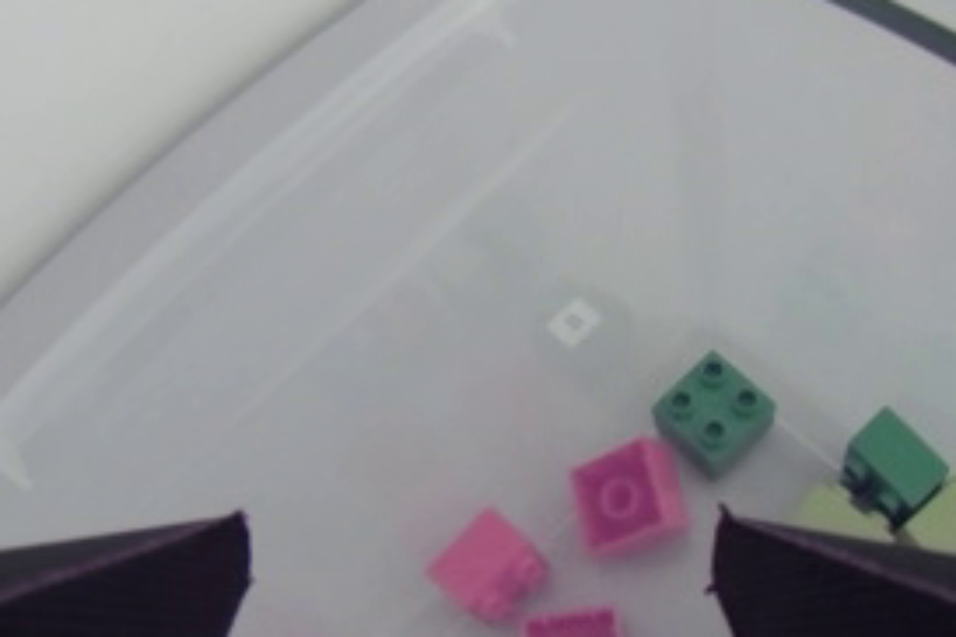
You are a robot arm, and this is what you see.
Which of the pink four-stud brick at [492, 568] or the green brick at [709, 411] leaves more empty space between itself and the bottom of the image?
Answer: the green brick
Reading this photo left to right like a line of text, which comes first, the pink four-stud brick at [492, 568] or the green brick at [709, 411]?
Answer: the pink four-stud brick
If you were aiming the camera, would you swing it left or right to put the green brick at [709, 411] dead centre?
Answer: right
